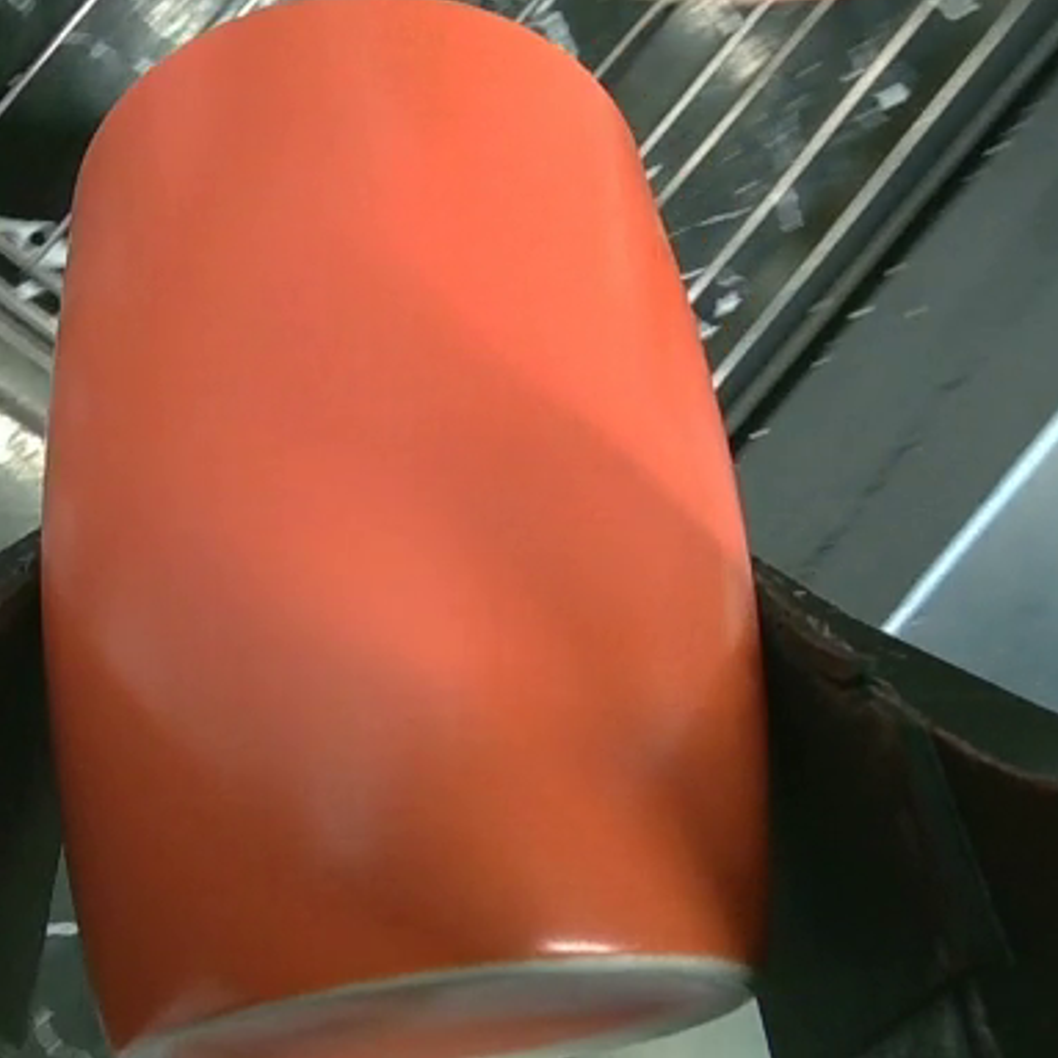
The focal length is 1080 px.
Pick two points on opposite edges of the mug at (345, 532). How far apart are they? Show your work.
True span ~ 6.9 cm
Edge pixels: (42, 559), (738, 498)
Span in the image = sqrt((738 - 42)**2 + (559 - 498)**2) = 699 px
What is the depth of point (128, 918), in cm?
8.5
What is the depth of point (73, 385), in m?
0.11
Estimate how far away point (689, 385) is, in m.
0.11
